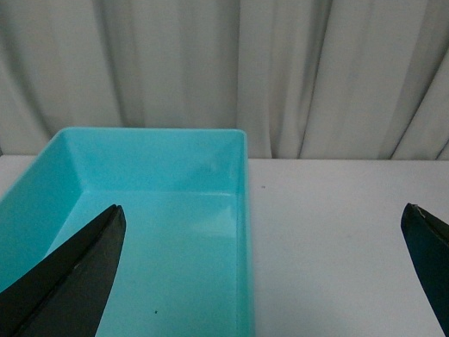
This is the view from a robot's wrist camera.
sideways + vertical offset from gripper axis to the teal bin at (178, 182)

left 3.0 inches and down 8.8 inches

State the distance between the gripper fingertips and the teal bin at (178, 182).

~15.1 inches

